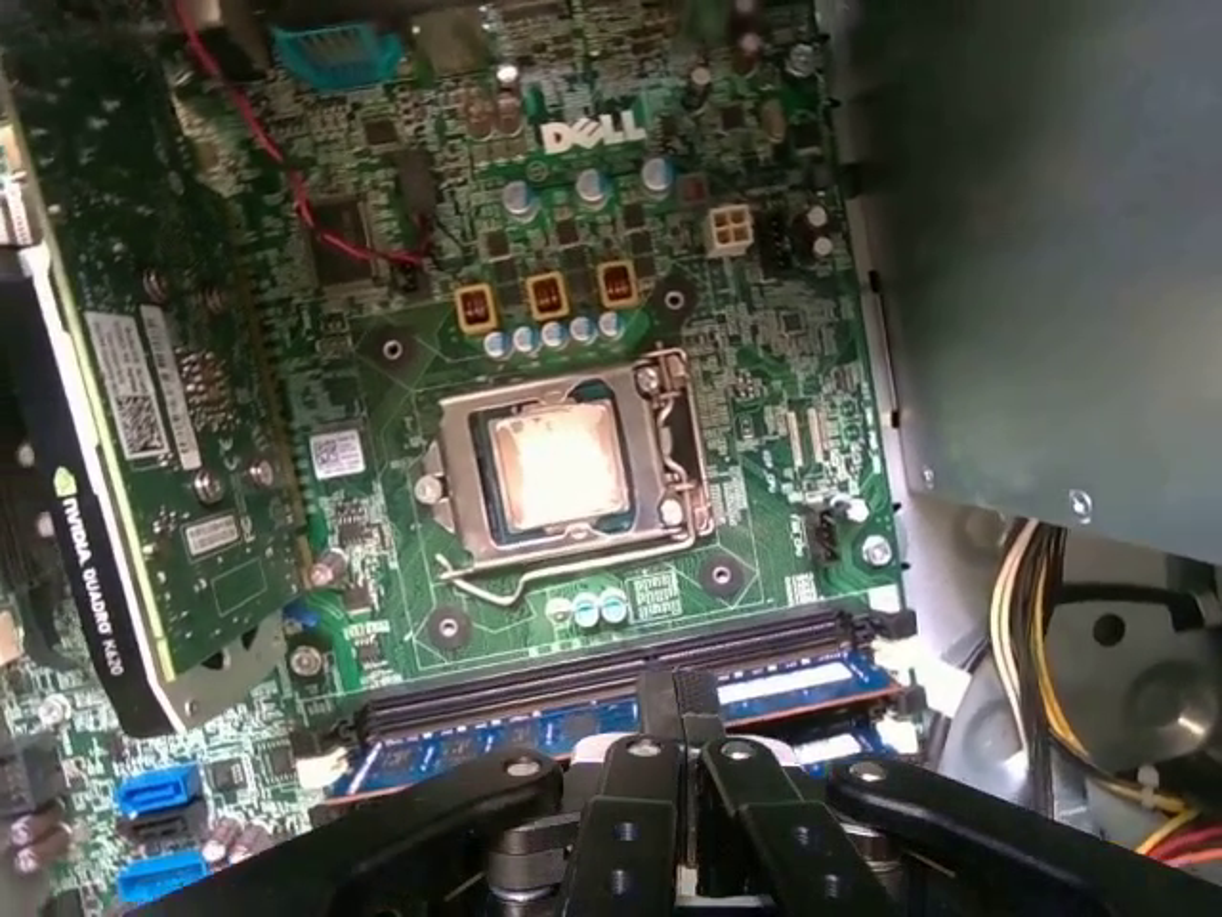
- Does the CPU socket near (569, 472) measure wider than 0.95 inches?
- Yes.
- What 3D move in camera directions (left/right, up/down, forward/back) takes the CPU socket near (569, 472) to the position of the motherboard near (455, 306)?
- Left 1.2 inches / up 1.7 inches / forward 0.0 inches.
